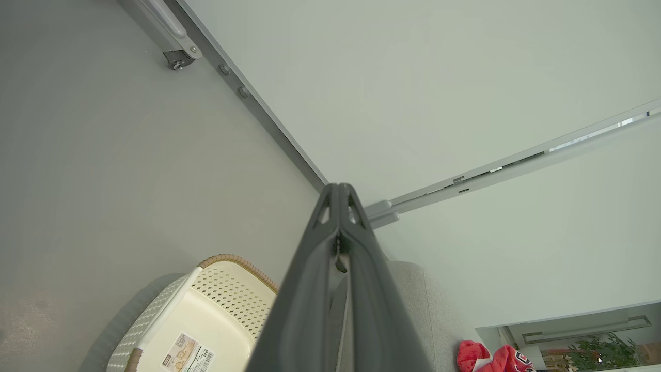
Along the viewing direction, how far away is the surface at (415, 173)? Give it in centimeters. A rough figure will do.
Roughly 84 cm from the viewpoint.
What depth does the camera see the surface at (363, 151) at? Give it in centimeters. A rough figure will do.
Its depth is about 83 cm.
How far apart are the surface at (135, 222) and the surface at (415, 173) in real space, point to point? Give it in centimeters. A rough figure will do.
About 76 cm.
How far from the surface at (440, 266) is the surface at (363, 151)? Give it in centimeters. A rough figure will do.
I get 66 cm.
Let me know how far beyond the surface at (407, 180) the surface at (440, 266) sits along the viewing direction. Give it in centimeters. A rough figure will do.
23 cm, approximately.
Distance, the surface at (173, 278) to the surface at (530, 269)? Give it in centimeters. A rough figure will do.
My estimate is 126 cm.
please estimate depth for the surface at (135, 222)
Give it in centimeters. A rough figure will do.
Close to 46 cm.
